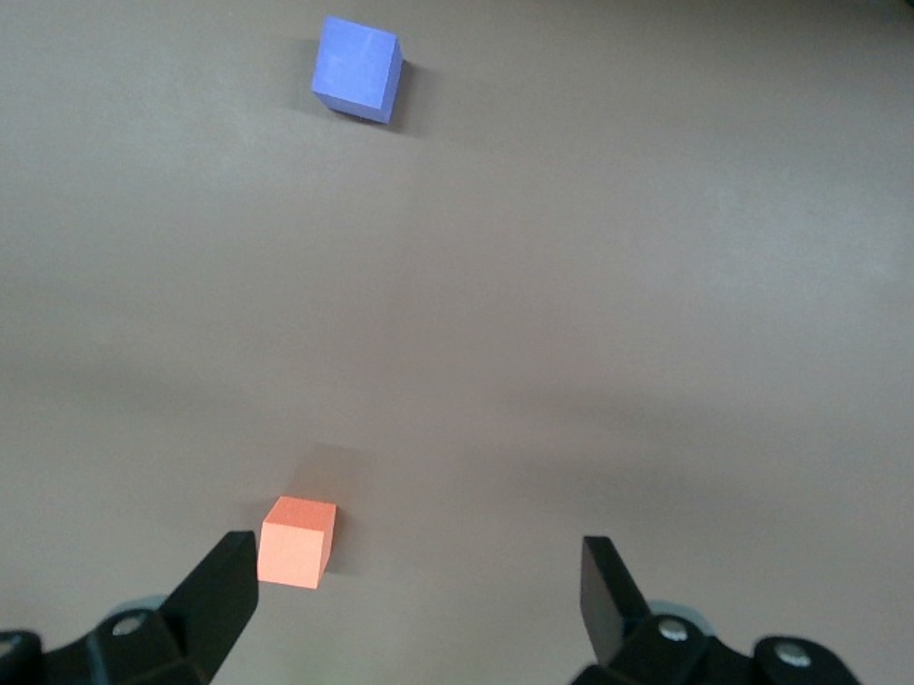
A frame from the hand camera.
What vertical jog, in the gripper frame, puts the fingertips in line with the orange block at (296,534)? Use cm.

16.6 down

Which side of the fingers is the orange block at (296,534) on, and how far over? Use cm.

14.5 to the left

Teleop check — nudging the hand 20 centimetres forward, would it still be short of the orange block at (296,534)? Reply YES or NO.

YES

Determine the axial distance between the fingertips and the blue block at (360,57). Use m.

0.320

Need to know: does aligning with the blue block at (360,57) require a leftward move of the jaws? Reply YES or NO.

YES

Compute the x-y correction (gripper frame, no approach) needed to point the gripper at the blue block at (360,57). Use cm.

6.8 to the left, 26.1 up

